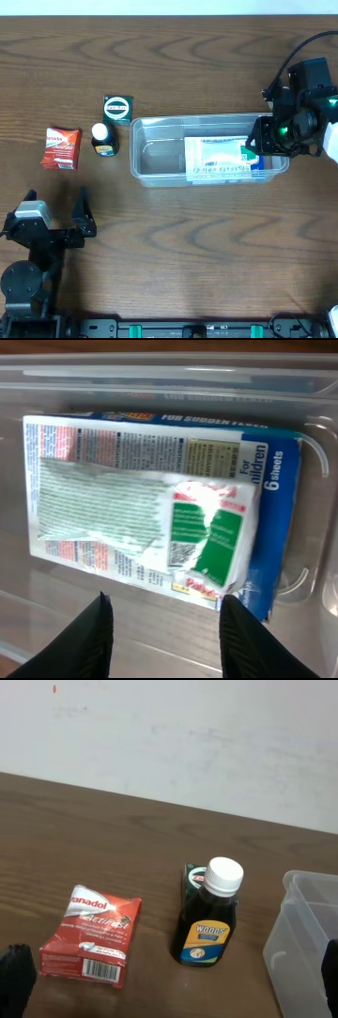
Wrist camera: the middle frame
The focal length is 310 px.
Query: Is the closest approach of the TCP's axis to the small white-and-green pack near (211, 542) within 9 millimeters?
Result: no
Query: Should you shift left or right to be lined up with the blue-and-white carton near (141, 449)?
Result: Left, as far as I can tell.
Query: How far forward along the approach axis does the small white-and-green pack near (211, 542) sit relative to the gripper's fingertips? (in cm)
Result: I'd say 4.6 centimeters.
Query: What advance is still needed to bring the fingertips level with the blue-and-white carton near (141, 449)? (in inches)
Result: About 3.7 inches, forward only.
